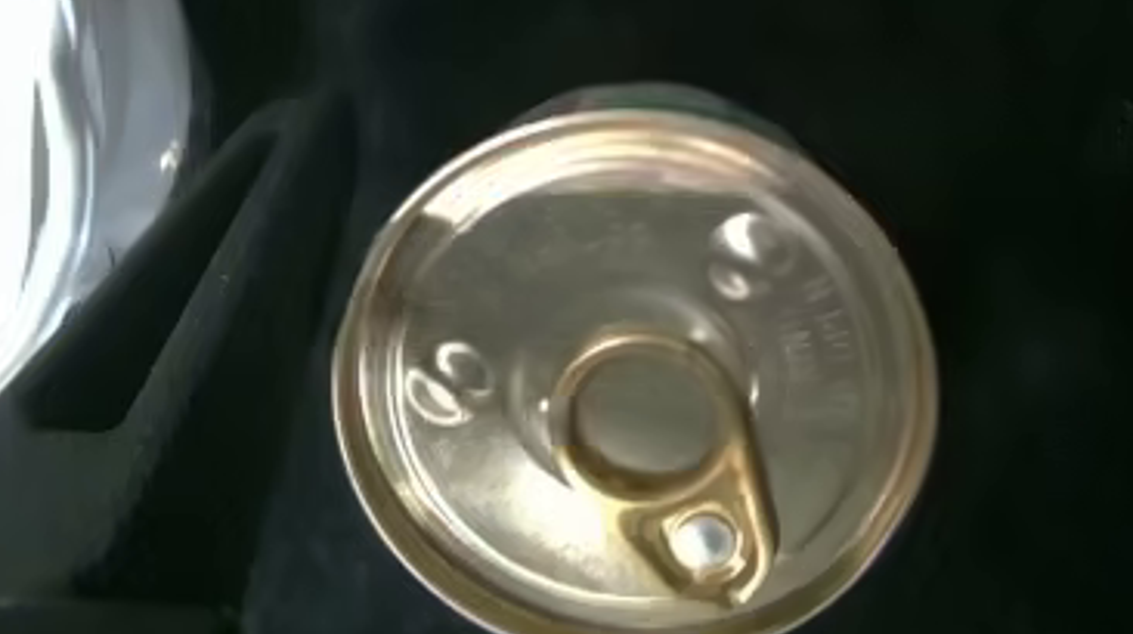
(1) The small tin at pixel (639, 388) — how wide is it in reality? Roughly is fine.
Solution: 7 centimeters.
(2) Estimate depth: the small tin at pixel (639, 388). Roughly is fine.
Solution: 11 centimeters.
